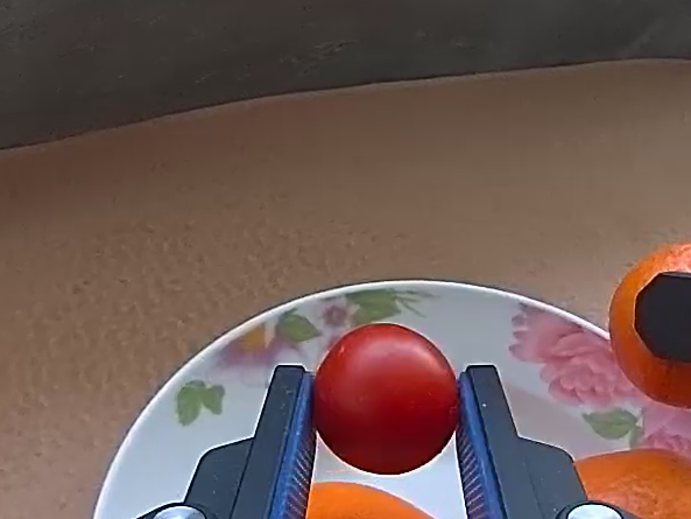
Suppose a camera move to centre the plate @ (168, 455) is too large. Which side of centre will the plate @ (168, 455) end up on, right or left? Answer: Right.
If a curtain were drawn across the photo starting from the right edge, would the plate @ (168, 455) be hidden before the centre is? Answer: No.
